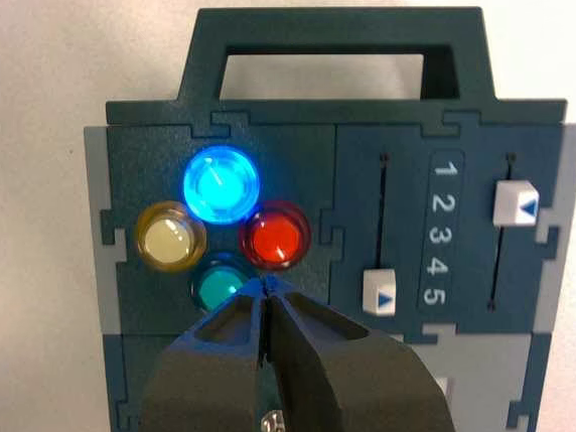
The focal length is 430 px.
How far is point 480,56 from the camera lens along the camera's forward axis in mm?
189

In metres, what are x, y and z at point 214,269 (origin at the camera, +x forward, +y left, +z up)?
(0.188, 0.033, -0.024)

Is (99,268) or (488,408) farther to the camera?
(488,408)

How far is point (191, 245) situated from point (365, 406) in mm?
127

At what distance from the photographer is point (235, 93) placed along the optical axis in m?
0.263

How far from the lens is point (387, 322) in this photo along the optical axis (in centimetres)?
21.1

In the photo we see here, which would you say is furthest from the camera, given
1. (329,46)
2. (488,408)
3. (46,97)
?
(46,97)

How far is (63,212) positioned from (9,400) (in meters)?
0.152

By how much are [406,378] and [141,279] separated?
0.147 m

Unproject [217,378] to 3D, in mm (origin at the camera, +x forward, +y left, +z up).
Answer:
(72, 12, -28)

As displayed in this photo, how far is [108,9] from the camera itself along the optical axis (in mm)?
244

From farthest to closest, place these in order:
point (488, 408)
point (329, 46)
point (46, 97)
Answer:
1. point (46, 97)
2. point (488, 408)
3. point (329, 46)

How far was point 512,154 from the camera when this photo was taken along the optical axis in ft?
0.652

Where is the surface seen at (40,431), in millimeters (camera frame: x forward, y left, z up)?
(298, 185, -162)

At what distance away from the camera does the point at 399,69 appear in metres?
0.271

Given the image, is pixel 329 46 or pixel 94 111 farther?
pixel 94 111

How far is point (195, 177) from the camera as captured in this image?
178 millimetres

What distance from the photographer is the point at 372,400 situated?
0.072 meters

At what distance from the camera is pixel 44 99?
0.819ft

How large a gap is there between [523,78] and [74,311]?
32.7 cm

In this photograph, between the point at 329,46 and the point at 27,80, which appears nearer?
the point at 329,46

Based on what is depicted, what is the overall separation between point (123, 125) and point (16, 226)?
0.478ft

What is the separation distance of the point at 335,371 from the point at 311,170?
12.3 cm
